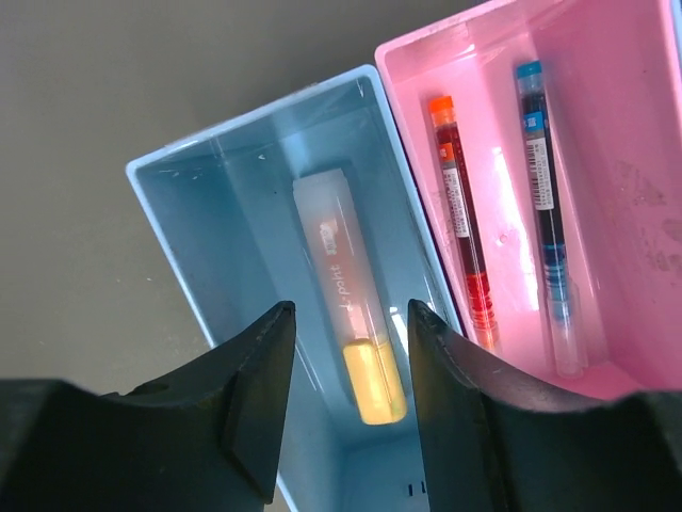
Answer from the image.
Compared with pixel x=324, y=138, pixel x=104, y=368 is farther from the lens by 1.2 inches.
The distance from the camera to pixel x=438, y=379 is 3.7 inches.
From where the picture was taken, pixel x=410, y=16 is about 6.6 inches away.
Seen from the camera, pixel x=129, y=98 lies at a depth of 6.9 inches.
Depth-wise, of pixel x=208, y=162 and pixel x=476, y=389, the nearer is pixel x=476, y=389.
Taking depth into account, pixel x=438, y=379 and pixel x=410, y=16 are 5.7 inches apart.
